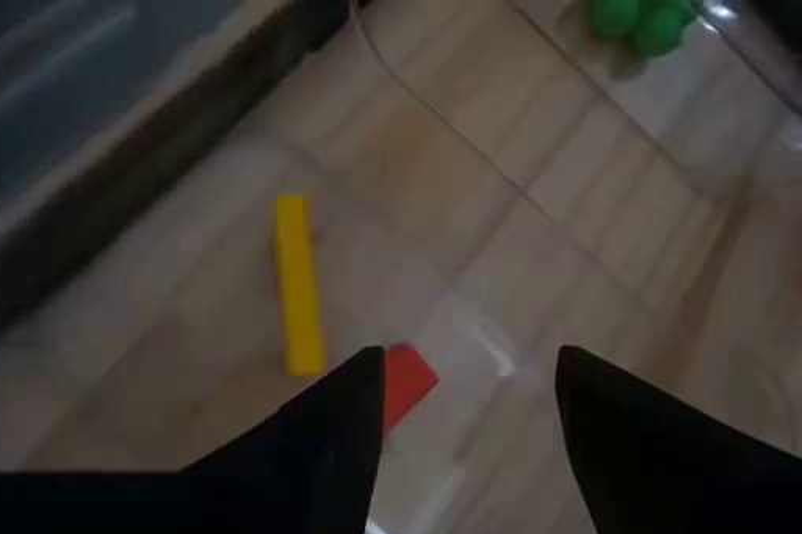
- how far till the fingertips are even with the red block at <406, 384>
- Looking down the gripper's axis, the fingertips are behind the red block at <406, 384> by 9.8 cm.
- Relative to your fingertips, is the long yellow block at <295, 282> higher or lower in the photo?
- The long yellow block at <295, 282> is higher in the photo.
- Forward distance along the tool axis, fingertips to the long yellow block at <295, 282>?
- The approach-axis offset between the TCP and the long yellow block at <295, 282> is 10.0 cm.
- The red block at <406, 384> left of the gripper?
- yes
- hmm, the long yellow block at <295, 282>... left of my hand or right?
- To center on the long yellow block at <295, 282>, the arm must translate left.
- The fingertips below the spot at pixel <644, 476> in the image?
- No.
